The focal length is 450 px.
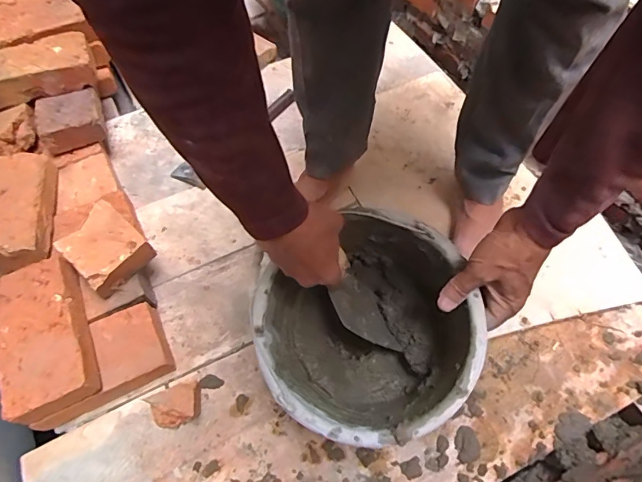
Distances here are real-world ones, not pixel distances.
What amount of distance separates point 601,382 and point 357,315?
37.1 centimetres

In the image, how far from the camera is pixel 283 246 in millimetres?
413

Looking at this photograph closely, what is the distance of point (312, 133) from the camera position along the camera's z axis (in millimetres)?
635

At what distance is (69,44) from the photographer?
2.523ft

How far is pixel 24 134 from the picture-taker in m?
0.725

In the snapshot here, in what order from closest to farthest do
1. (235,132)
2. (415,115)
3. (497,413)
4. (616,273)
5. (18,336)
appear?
(235,132) < (18,336) < (497,413) < (616,273) < (415,115)

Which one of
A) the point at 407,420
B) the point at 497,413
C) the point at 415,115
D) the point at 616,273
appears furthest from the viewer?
the point at 415,115

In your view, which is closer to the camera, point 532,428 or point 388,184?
point 532,428

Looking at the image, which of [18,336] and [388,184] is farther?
[388,184]

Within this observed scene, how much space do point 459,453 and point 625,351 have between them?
11.33 inches

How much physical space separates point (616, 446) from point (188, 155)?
624 mm

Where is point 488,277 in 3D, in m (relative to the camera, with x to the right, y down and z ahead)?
(0.157, 0.034, 0.422)

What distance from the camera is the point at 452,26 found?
0.921m

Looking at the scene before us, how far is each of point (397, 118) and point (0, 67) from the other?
0.688m

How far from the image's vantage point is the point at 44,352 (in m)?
0.540

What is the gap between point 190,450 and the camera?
57.9 cm

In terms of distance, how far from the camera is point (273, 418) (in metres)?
0.599

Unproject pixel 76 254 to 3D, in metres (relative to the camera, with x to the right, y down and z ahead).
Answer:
(-0.334, 0.018, 0.599)

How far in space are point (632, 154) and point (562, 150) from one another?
60 millimetres

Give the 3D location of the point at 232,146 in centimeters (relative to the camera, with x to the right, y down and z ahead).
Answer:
(-6.5, -6.9, 32.6)

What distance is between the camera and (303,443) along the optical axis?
0.587 metres

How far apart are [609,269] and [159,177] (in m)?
0.756

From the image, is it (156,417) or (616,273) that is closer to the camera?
(156,417)
